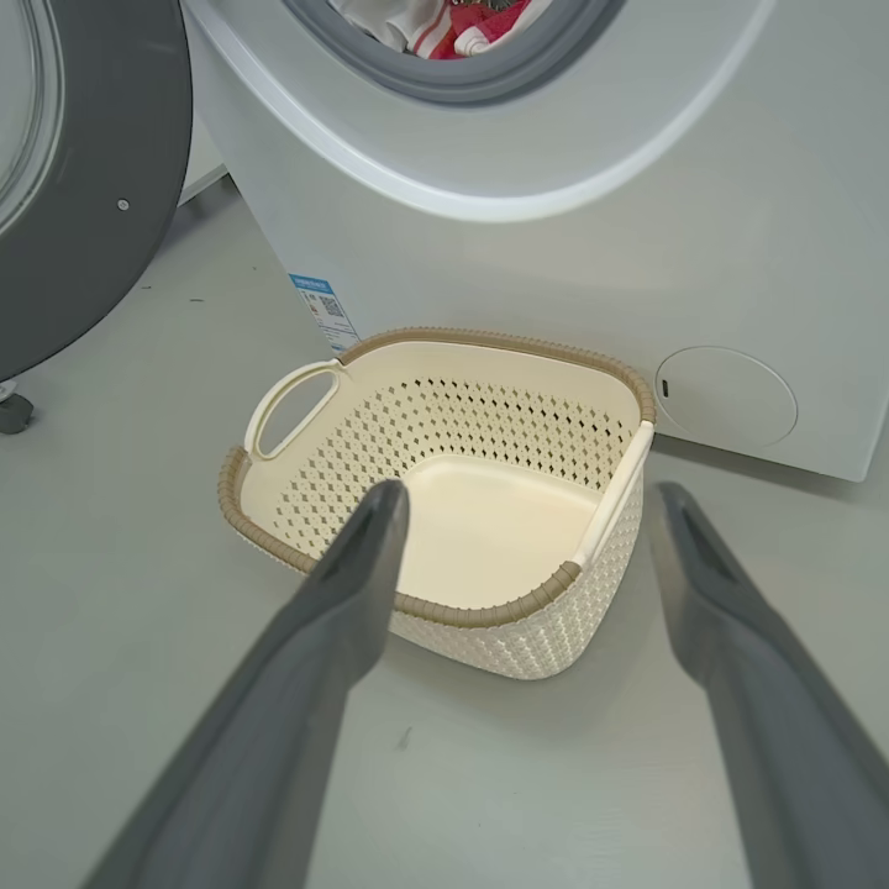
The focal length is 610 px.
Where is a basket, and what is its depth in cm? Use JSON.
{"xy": [478, 421], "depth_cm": 53.2}
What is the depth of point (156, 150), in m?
0.421
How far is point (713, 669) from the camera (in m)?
0.077
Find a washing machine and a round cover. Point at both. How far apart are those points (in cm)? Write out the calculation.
Washing machine: pixel (638, 246), depth: about 38.0 cm
Round cover: pixel (726, 394), depth: about 43.4 cm
Difference in the image plane: about 11.6 cm
Depth difference = 43.4 - 38.0 = 5.4 cm
Total distance = sqrt(difference in the image plane^2 + depth difference^2) = sqrt(11.6^2 + 5.4^2) = 12.8 cm
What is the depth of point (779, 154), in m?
0.298
